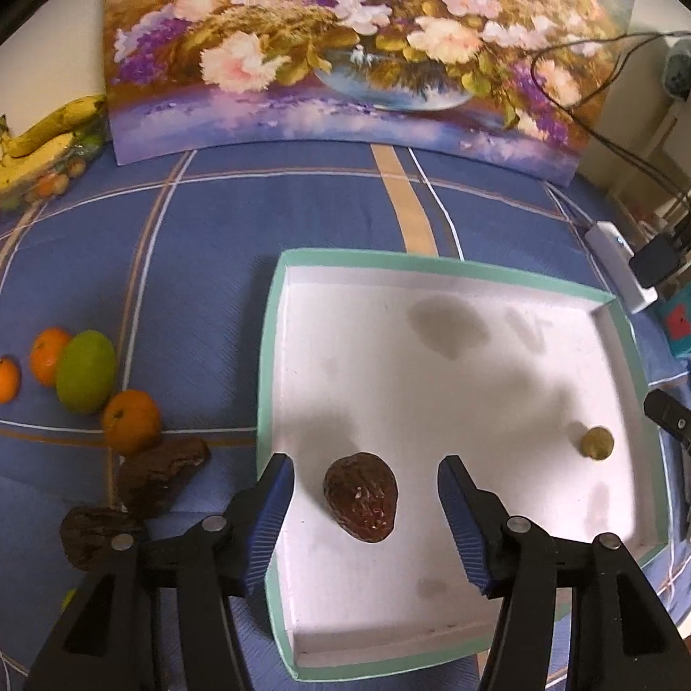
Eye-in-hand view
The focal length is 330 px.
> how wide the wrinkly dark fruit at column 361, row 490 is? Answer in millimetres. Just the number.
31
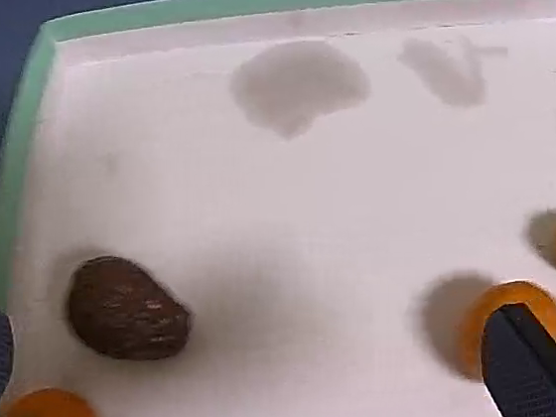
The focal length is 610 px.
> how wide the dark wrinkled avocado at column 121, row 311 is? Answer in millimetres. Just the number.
43
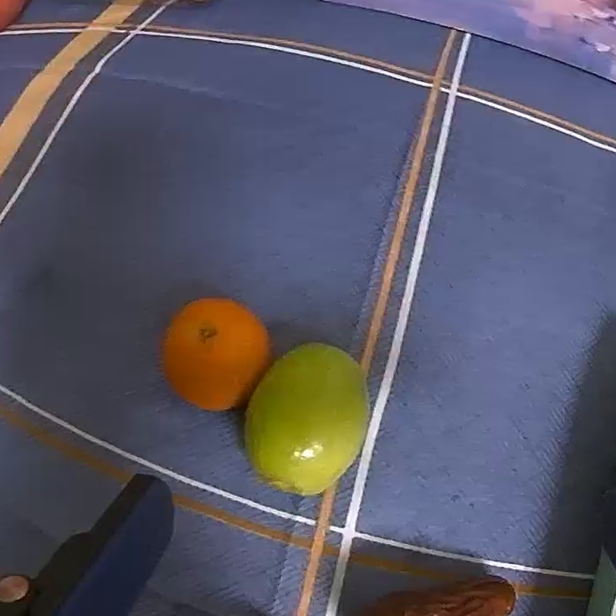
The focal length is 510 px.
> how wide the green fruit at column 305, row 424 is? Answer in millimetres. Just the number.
37
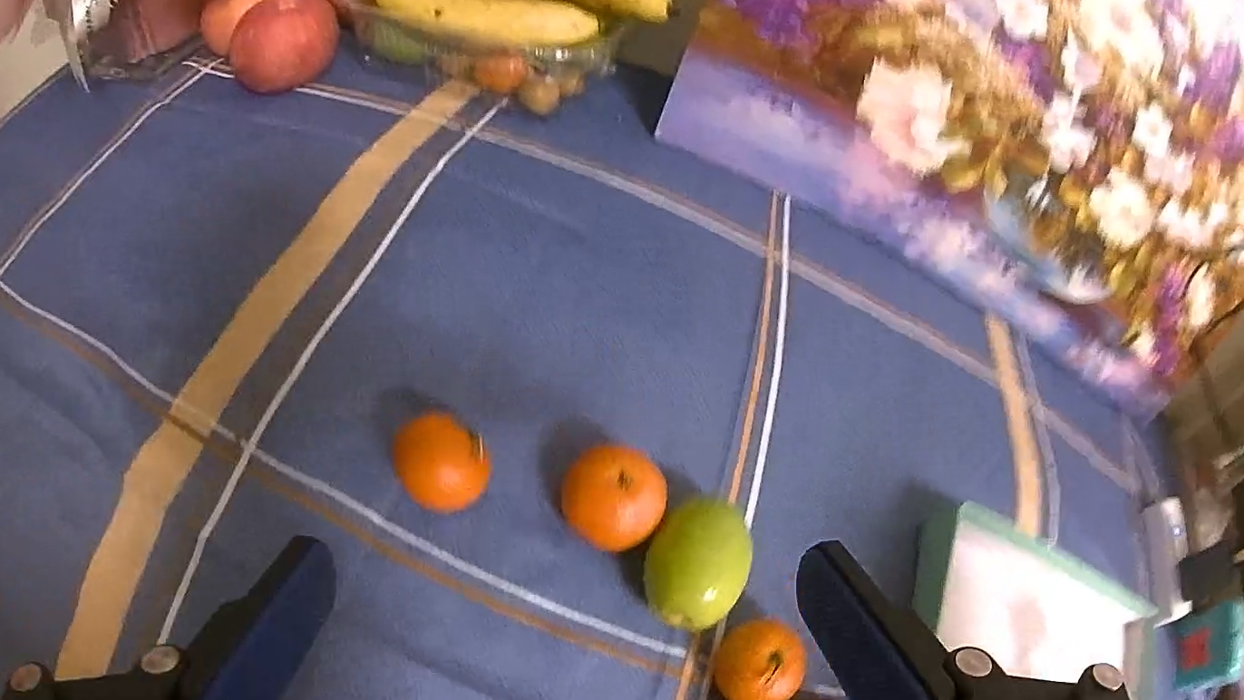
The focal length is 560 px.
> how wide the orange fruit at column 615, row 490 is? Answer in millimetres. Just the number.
37
